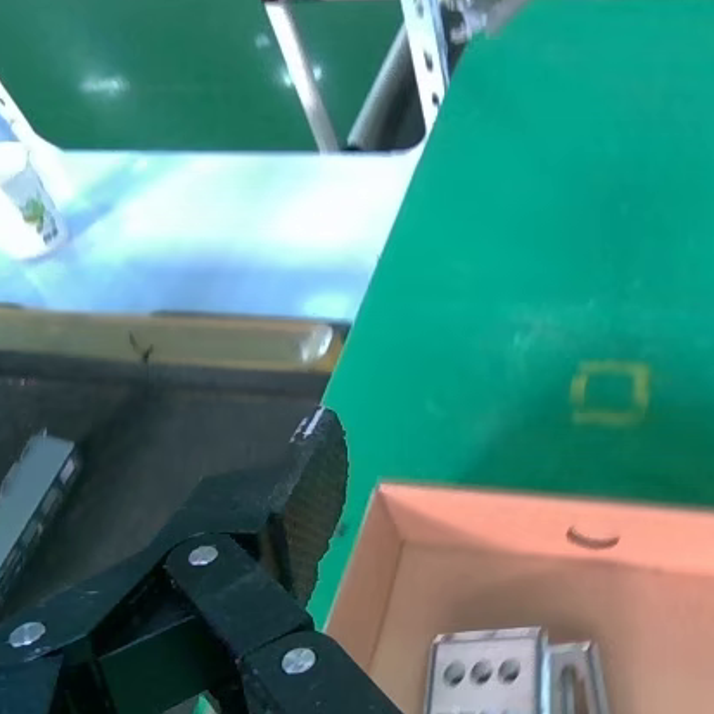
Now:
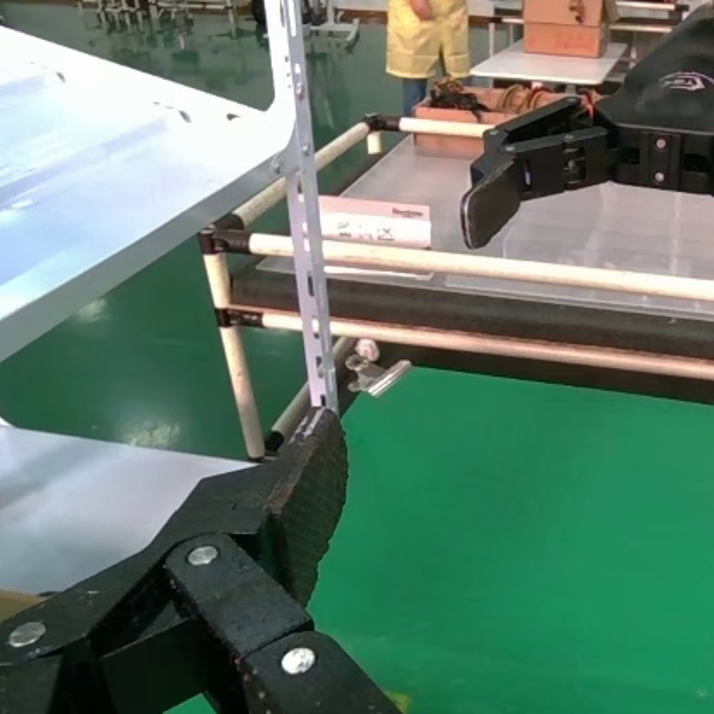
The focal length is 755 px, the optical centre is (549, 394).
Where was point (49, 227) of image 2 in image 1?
out of view
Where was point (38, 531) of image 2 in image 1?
[120, 259]
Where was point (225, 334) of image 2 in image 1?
[274, 15]
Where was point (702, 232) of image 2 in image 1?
out of view
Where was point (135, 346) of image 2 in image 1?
[169, 99]
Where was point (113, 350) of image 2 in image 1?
[147, 105]
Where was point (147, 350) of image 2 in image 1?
[183, 101]
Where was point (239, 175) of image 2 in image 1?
out of view
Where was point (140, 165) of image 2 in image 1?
out of view
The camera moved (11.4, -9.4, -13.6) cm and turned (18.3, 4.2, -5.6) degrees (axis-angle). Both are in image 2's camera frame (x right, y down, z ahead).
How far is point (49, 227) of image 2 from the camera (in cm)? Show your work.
In image 1: out of view, so can't triangulate
Depth ~ 45.0 cm
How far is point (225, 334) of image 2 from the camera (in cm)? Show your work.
In image 1: (274, 15)
Lens distortion: small
Corrected for the turn = (274, 15) rotated by (-18.3, -4.2, 5.6) degrees = (266, 252)
Disparity in y = 252 - 334 = -82 px
Pixels from centre = 252 - 394 = -142 px
Depth = (focal length * move down - pixels from centre * move ahead) / disparity = (755 * (-9.4) - (-142) * (-13.6)) / (-82) = (-7097 - 1931.2) / (-82) = -9028.2 / (-82) = 110.1 cm
